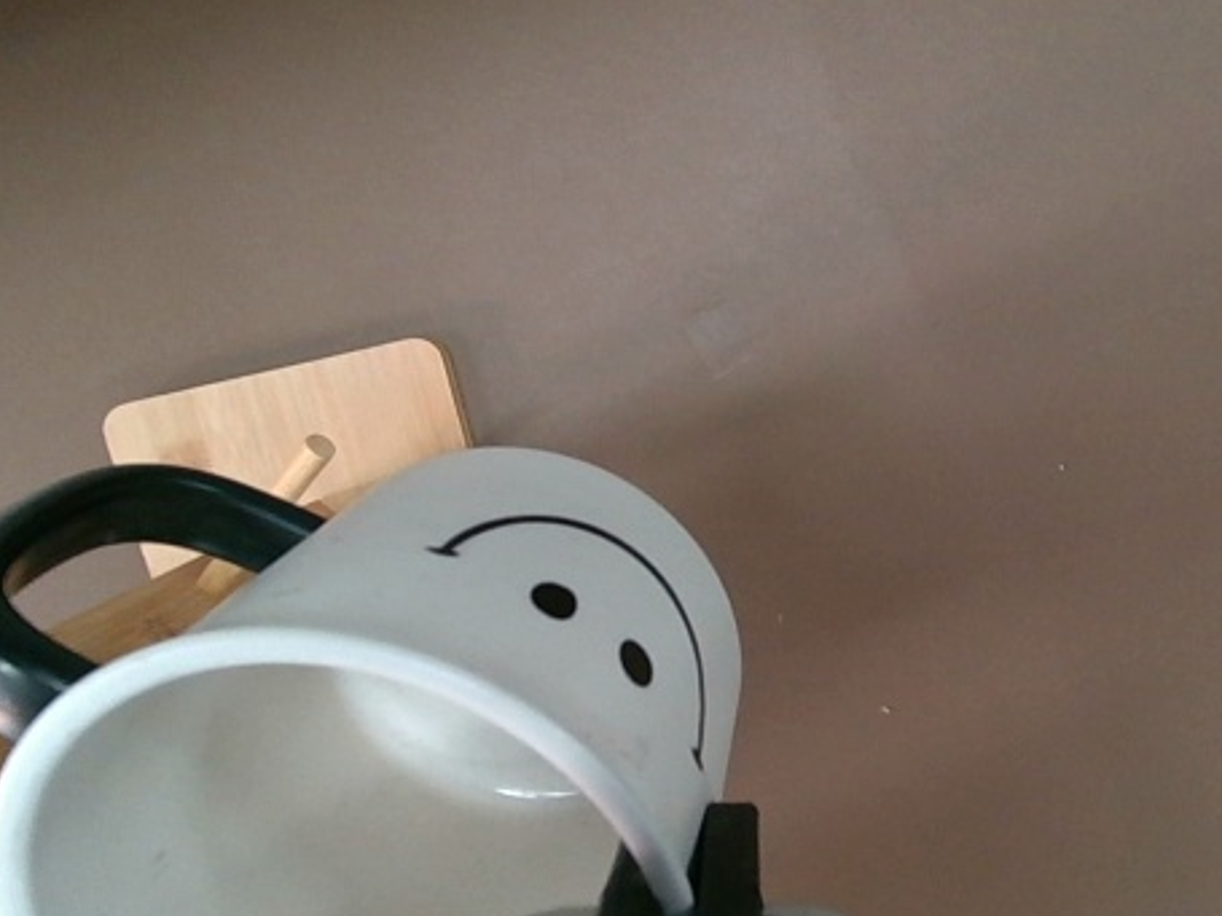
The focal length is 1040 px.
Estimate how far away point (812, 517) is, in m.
0.501
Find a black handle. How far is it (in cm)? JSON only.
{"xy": [4, 667], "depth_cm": 14.3}
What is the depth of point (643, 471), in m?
0.495
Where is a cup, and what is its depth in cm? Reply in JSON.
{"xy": [468, 689], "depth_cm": 12.7}
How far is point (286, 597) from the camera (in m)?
0.131
